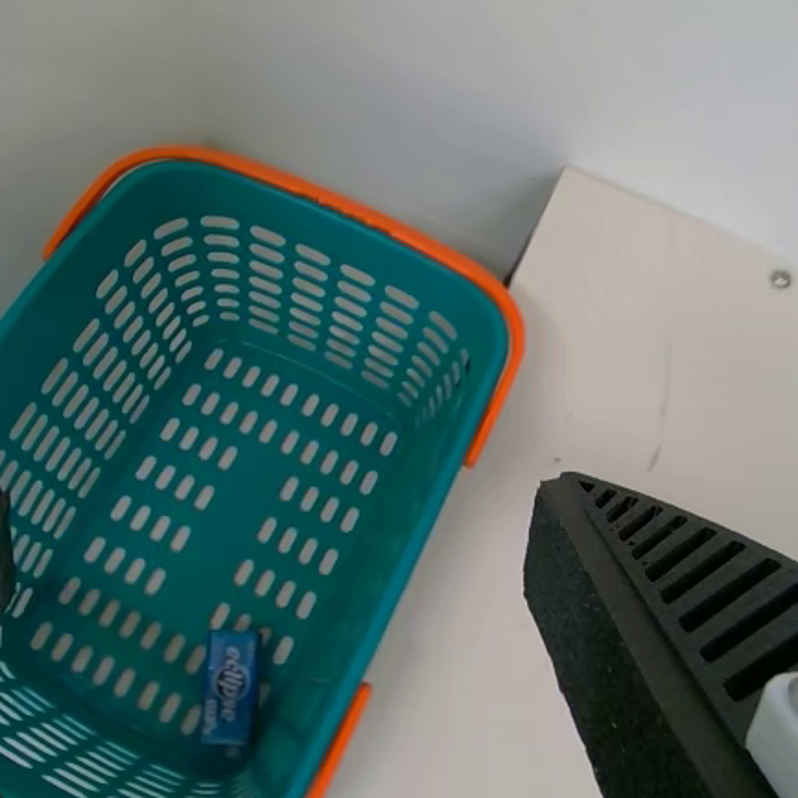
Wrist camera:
**Which is the more faraway one, the blue box at <229, 688> or the basket at <373, 590>?
A: the blue box
B: the basket**
A

**How far should the jaws open to grab the blue box at <229, 688>?
A: 0.038 meters
B: 0.020 meters
C: 0.069 meters**
A

**The blue box at <229, 688> — real length?
A: 0.118 meters
B: 0.077 meters
C: 0.050 meters
D: 0.182 meters**
B

